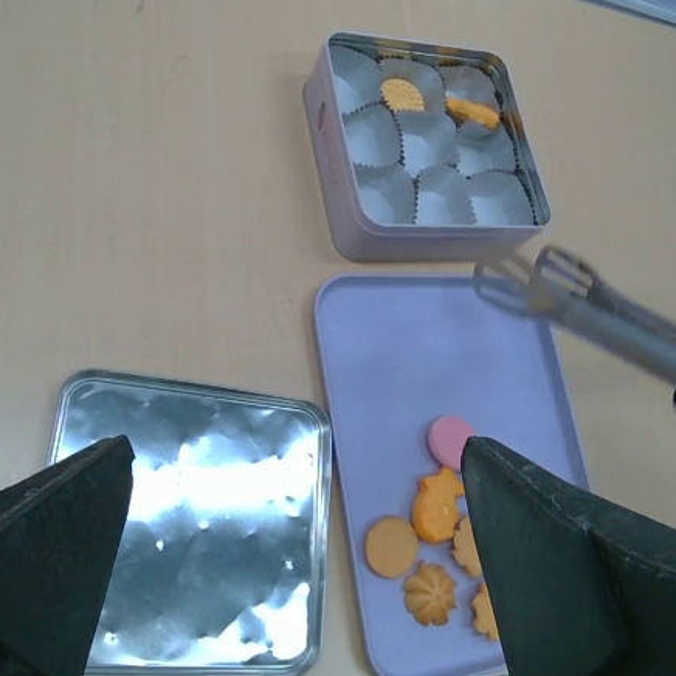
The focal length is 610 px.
[request] Would moving right or moving left take the gripper away from the lilac tray located at (414,349)?
[reply] left
[request] Would a 40 cm advance along the gripper axis leave the fingertips short of the level of the lilac tray located at (414,349)? (yes/no)
[reply] no
[request] To keep away from the pink round, should the gripper head left or head right?
[reply] left
